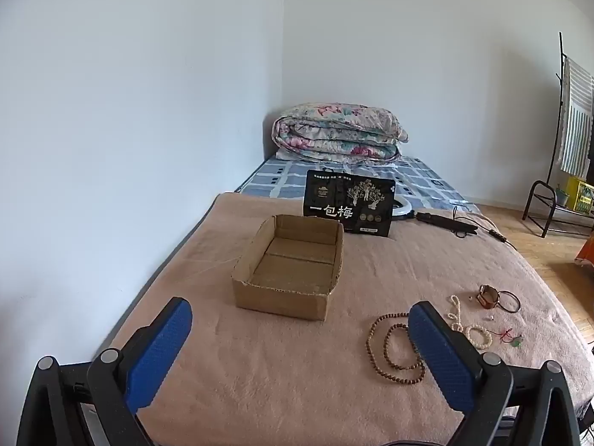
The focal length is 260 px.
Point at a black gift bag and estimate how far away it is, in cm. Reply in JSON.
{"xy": [350, 209], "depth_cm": 67.8}
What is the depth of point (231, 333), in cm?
38.7
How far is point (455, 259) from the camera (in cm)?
57.8
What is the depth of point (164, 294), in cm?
44.6
